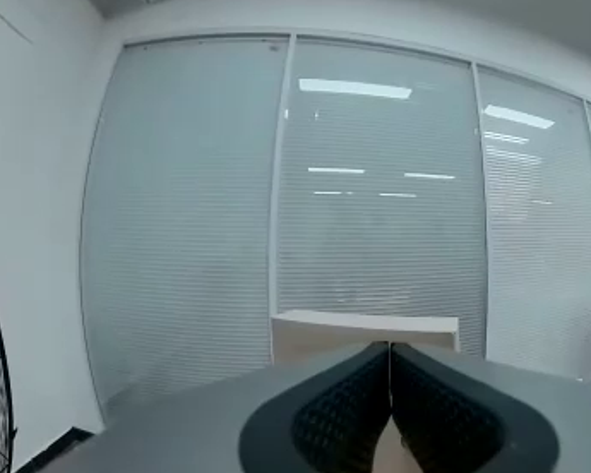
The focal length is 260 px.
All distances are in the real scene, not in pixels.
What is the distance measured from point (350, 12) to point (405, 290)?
1674 mm

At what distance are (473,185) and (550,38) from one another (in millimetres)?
1736

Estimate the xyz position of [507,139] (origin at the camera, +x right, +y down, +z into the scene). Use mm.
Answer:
(1236, -596, 1130)

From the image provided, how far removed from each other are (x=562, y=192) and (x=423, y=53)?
4.348ft

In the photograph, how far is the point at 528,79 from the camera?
1098 millimetres

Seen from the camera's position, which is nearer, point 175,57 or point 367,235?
point 367,235

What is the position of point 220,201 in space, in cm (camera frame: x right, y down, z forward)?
(-36.8, -16.5, 130.7)

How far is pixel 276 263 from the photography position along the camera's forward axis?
1.26 meters

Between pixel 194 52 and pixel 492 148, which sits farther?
pixel 194 52

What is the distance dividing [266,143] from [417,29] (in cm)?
118.6

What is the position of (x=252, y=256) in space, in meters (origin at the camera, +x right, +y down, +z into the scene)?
(-0.203, 0.093, 1.284)

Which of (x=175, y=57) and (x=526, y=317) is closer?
(x=526, y=317)

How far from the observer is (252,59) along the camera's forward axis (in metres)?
1.31

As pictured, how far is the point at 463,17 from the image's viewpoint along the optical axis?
1.18m

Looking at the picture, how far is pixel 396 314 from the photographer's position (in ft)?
3.94

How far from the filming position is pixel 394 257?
1.21 metres

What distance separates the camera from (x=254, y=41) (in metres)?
1.32

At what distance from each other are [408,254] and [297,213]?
584 millimetres

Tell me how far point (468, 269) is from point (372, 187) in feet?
2.26

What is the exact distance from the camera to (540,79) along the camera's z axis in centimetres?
107.3

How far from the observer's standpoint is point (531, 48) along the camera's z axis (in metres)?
1.10
